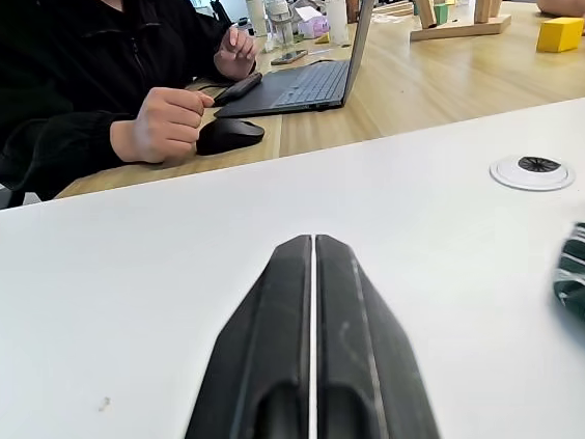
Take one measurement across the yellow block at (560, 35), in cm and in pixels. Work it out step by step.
True span: about 5.4 cm
Edges: (560, 18), (560, 51)
Span in the image = 51 - 18 = 33 px
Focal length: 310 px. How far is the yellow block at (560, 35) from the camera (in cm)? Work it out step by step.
Distance from the camera = focal length * true span / span in the image = 310 * 5.4 / 33 = 50.7 cm
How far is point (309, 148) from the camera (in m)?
0.383
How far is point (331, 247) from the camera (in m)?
0.083
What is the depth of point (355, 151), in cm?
34.1
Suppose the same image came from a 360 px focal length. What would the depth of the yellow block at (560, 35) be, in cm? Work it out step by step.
Distance from the camera = focal length * true span / span in the image = 360 * 5.4 / 33 = 58.9 cm
